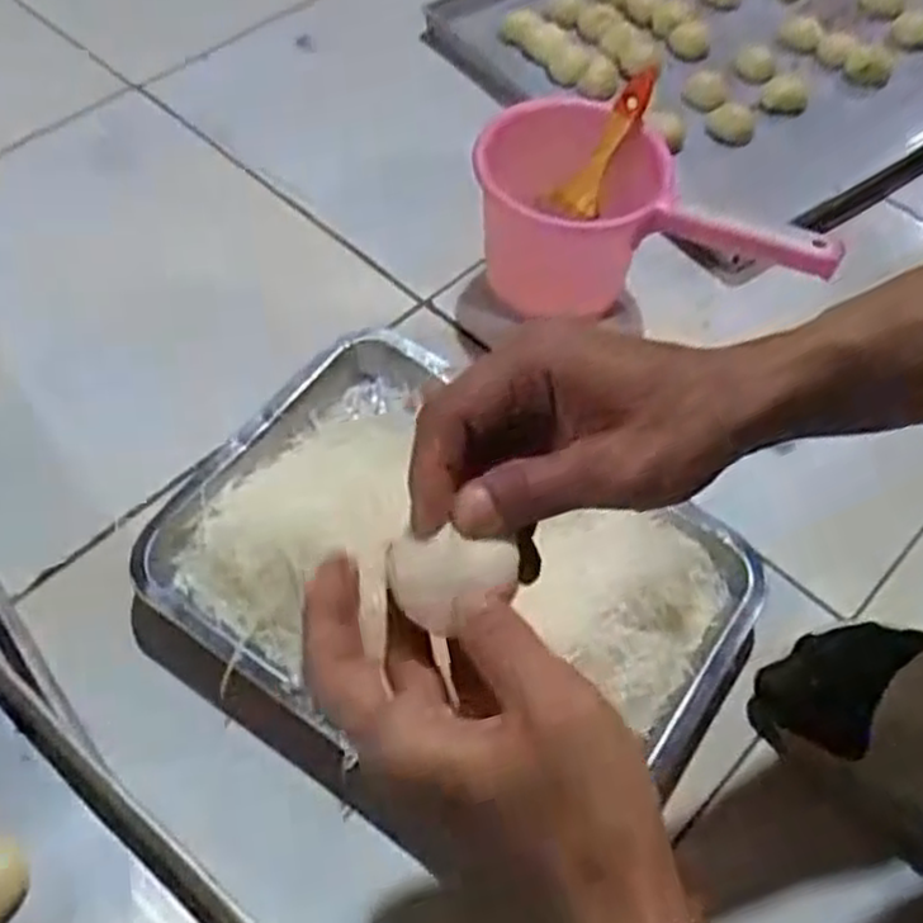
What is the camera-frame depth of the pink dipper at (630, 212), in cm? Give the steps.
Edges: (495, 293), (836, 240)
True span across the view ≈ 25.7 cm
Span in the image = √((836 − 495)² + (293 − 240)²) = 345 px
Focal length ≈ 920 px
Distance from the camera = focal length × true span / span in the image = 920 × 25.7 / 345 = 68.5 cm
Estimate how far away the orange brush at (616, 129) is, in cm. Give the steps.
Edges: (658, 65), (555, 213)
True span across the view ≈ 13.5 cm
Span in the image = √((658 − 555)² + (213 − 65)²) = 180 px
Distance from the camera = focal length × true span / span in the image = 920 × 13.5 / 180 = 69.0 cm
